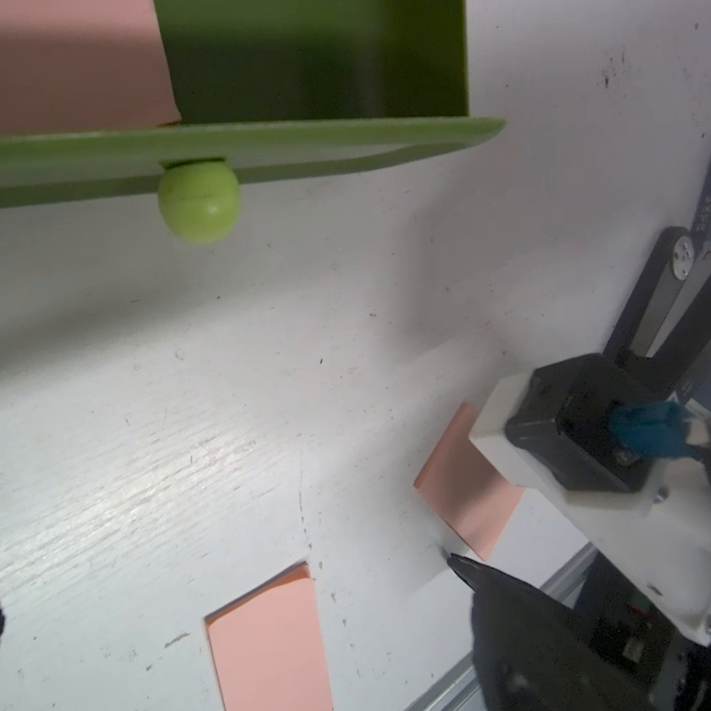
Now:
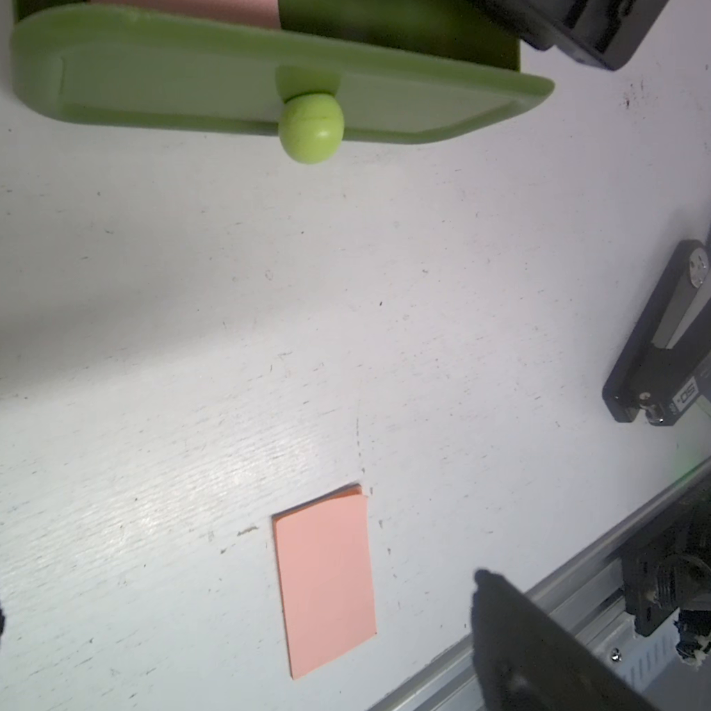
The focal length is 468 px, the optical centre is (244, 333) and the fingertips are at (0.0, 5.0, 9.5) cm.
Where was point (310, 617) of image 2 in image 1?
out of view
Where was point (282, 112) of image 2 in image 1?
[162, 180]
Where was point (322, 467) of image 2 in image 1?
[261, 552]
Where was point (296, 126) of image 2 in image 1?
[176, 205]
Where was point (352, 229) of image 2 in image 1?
[281, 282]
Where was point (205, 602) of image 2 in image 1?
out of view
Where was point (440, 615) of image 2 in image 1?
[404, 672]
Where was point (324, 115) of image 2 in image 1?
[208, 192]
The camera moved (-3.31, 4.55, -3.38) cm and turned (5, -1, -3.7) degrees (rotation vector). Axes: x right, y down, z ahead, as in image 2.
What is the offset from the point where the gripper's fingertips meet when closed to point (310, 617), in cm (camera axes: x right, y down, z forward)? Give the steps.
In image 1: out of view, so can't triangulate
Depth ≈ 22.7 cm
Right of the camera ≈ 3.2 cm
Down from the camera ≈ 12.9 cm
From the fingertips = (right, down, depth) - fingertips = (3.2, 12.9, 22.7) - (0.0, 5.0, 9.5) = (3.2, 7.9, 13.2) cm
Between the fingers? no
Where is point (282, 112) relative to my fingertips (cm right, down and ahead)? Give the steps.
In image 1: (162, 180)
Lens distortion: small
With the camera's turn undone = (162, 180) rotated by (-5, 1, 3.7) degrees = (181, 220)
Parallax in y = 220 - 112 = 108 px
Pixels from centre = 220 - 333 = -113 px
Depth = (focal length × move down - pixels from centre × move ahead) / parallax = (468 × 4.55 - (-113) × (-3.38)) / 108 = (2129.4 - 381.94) / 108 = 1747.46 / 108 = 16.2 cm
Right of the camera ≈ 1.3 cm
Down from the camera ≈ -7.2 cm
From the fingertips = (right, down, depth) - fingertips = (1.3, -7.2, 16.2) - (0.0, 5.0, 9.5) = (1.3, -12.2, 6.7) cm
Between the fingers? no
